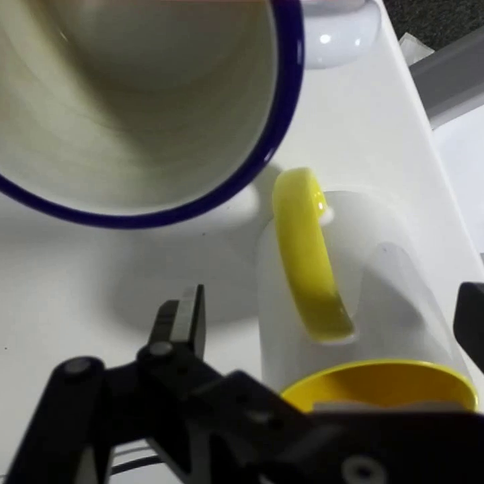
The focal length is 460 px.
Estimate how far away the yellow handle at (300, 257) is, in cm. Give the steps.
Physical span ≈ 1.6 cm
Edges: (282, 262), (327, 252)
Apparent span = √((327 − 282)² + (262 − 252)²) = 46 px
Distance from the camera = focal length × physical span / apparent span = 460 × 1.6 / 46 = 16.0 cm
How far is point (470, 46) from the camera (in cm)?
36.6
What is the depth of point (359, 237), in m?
0.203
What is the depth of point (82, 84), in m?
0.171
